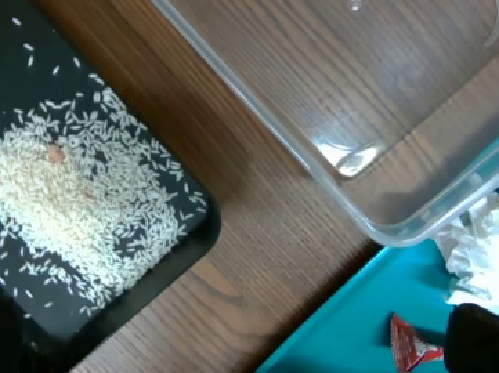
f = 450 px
Which sideways direction, as seen in the image, moves the gripper toward the red foil wrapper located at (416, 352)?
=> Right.
Should the gripper be moved down or up in the picture so that it moves away from the red foil wrapper?
=> Up.
